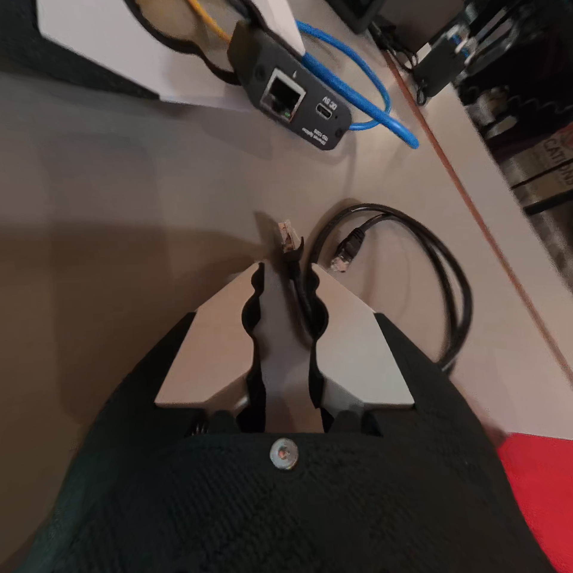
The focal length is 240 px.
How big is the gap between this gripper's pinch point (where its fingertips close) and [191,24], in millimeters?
199

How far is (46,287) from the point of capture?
10.7cm

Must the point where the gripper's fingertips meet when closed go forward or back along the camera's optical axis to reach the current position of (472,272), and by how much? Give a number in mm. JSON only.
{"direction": "forward", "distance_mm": 129}

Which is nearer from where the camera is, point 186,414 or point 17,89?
point 186,414

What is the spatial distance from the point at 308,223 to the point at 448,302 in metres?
0.17

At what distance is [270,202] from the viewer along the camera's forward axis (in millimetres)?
175

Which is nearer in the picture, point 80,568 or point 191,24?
point 80,568

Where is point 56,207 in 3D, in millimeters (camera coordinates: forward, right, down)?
(115, -111, -38)

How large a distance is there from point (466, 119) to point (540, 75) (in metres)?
1.20

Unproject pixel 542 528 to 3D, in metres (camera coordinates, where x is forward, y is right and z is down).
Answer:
(0.135, 0.144, 0.136)

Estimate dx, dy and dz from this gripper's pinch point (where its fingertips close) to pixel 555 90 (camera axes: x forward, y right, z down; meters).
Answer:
(0.843, 1.117, -0.799)

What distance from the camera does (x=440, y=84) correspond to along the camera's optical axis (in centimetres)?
33.0

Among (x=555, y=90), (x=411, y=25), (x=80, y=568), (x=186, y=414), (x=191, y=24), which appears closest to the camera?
(x=80, y=568)

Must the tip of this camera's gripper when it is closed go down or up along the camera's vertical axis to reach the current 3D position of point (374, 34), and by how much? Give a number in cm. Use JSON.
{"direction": "up", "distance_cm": 30.7}

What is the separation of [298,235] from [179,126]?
0.10 metres

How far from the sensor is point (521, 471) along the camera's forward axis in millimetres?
180

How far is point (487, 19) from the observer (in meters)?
1.24

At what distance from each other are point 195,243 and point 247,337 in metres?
0.08

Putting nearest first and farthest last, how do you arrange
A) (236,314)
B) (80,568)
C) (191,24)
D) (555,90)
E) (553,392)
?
(80,568) → (236,314) → (191,24) → (553,392) → (555,90)

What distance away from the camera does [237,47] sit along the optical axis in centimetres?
11.0

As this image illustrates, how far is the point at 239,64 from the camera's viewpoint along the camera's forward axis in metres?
0.10

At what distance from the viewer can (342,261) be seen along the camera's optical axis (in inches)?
6.96

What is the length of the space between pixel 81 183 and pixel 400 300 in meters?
0.23

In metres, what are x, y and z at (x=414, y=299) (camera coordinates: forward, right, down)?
(0.222, 0.118, 0.012)

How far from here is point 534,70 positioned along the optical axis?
1.05 m

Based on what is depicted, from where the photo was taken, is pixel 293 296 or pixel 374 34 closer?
pixel 293 296

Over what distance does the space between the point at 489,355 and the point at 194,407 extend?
30.9cm
